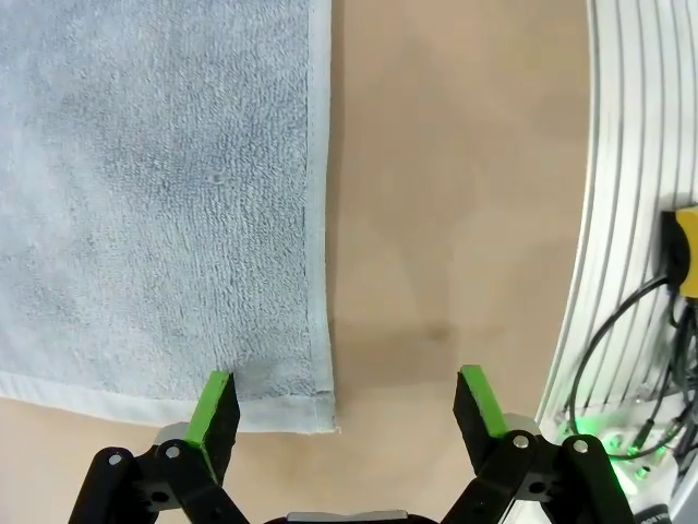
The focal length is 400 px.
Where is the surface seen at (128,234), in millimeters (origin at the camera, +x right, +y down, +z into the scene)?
(-84, -13, 135)

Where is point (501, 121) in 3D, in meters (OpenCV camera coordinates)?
(0.057, -0.054, 0.133)

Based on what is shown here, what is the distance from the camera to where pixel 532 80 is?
129mm

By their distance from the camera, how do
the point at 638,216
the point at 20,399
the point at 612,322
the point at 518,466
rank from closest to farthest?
the point at 518,466 → the point at 20,399 → the point at 638,216 → the point at 612,322

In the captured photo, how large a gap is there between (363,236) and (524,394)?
11.0 centimetres

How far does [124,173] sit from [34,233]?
0.055m

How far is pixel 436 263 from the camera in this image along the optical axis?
147 millimetres

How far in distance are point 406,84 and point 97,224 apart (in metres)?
0.127

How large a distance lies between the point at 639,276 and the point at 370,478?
1.045 feet

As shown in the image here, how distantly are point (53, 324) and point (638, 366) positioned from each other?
0.502m

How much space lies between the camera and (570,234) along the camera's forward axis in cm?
14.8

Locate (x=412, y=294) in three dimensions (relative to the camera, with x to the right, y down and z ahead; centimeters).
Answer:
(2.5, 1.0, 15.0)

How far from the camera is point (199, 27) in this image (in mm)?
116

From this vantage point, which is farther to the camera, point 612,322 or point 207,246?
point 612,322

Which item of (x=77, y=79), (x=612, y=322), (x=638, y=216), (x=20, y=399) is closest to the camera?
(x=77, y=79)

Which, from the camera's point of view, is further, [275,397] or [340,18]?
[275,397]

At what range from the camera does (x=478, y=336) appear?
0.158 m

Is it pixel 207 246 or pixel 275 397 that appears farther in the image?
pixel 275 397

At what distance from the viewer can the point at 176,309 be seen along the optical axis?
0.475ft

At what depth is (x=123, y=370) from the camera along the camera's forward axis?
151 mm

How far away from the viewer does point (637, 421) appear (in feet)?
1.133

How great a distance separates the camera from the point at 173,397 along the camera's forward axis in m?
0.156

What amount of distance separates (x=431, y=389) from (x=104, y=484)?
0.430 ft
